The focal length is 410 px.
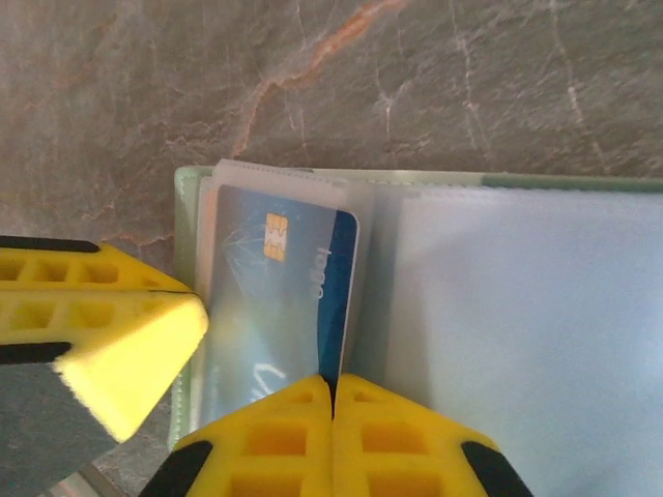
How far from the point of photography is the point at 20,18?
0.259 meters

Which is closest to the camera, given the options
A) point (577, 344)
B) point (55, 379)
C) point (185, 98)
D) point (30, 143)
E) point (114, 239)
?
point (577, 344)

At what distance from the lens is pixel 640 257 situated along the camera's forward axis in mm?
66

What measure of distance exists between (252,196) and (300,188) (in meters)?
0.018

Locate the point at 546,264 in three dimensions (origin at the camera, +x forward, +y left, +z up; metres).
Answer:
(0.073, -0.038, -0.004)

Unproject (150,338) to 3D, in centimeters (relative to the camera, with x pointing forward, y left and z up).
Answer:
(10.6, 4.9, -2.4)

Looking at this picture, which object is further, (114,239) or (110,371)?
(114,239)

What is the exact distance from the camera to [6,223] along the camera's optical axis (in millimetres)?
268

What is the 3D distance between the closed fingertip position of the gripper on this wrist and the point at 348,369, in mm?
7

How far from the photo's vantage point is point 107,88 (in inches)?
7.42

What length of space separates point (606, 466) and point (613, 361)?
18mm

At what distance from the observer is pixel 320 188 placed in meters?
0.092

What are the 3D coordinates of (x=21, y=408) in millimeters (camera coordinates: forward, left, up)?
(91, 71, -37)

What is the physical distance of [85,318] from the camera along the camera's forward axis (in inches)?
4.15

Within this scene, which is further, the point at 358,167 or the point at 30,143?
the point at 30,143

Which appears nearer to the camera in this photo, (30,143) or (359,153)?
(359,153)

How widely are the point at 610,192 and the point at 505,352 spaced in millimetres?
35

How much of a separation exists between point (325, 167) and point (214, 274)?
0.046m

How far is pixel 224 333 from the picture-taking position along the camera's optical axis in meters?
0.119

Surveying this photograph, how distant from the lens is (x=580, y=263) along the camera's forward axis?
0.070 metres

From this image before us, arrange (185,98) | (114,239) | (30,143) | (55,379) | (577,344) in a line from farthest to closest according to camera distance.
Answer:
1. (30,143)
2. (114,239)
3. (185,98)
4. (55,379)
5. (577,344)

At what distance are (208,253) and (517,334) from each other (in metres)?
0.089

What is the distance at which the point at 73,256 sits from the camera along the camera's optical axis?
0.396 feet

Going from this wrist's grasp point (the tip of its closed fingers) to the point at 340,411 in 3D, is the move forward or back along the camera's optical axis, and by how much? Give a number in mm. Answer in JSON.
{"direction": "back", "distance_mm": 21}

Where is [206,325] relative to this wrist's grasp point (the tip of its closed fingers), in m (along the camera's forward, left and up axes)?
(0.029, 0.039, 0.011)

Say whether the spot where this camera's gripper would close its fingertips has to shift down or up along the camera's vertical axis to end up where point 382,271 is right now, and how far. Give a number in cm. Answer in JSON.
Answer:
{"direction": "up", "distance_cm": 2.9}

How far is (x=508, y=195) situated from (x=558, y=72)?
0.088 ft
